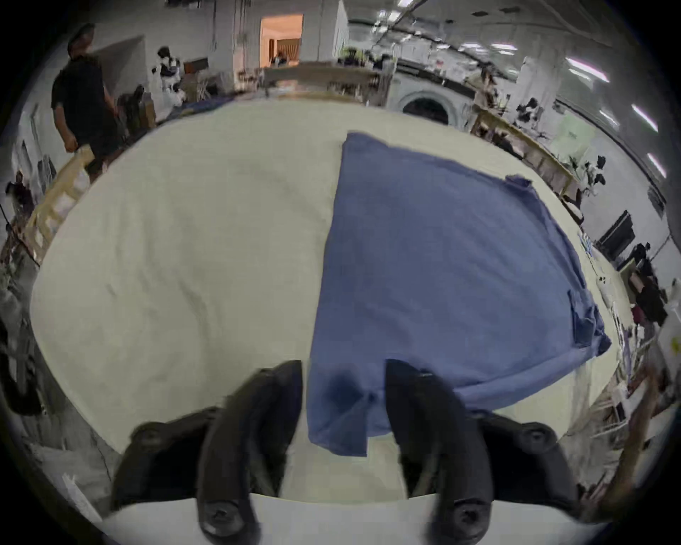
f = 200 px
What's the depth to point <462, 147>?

0.532 metres.

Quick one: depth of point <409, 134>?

0.477 metres.

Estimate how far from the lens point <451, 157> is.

0.427 metres.

